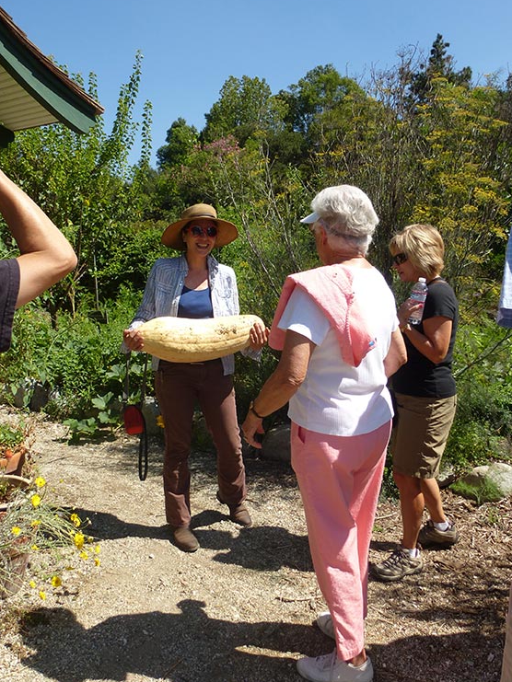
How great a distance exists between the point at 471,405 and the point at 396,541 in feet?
6.19

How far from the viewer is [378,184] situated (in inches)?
213

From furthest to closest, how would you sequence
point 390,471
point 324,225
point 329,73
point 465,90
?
1. point 329,73
2. point 465,90
3. point 390,471
4. point 324,225

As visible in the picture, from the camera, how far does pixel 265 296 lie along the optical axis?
5.78 metres

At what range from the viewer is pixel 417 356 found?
344cm

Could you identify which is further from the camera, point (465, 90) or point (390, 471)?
point (465, 90)

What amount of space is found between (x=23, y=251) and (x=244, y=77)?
4748 centimetres

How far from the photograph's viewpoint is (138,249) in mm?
10769

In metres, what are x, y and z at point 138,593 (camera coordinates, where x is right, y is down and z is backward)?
(-0.66, 1.43, -3.28)

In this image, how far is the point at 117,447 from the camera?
5.83 m

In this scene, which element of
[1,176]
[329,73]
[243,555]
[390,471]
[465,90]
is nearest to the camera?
[1,176]

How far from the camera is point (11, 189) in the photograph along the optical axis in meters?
1.48

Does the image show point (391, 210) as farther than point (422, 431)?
Yes

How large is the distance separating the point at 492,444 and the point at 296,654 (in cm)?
319

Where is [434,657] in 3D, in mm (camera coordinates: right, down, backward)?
(853, 1520, -2832)

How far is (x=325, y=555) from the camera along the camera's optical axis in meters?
2.44

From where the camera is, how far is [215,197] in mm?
8329

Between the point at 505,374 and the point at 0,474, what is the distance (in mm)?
4970

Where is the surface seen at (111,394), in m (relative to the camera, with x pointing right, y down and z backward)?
(-1.59, 0.59, -6.47)

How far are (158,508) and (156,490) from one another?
1.20 ft

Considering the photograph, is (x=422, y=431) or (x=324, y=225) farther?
(x=422, y=431)

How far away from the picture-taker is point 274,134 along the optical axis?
31.3 feet

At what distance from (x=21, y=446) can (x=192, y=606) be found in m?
1.59
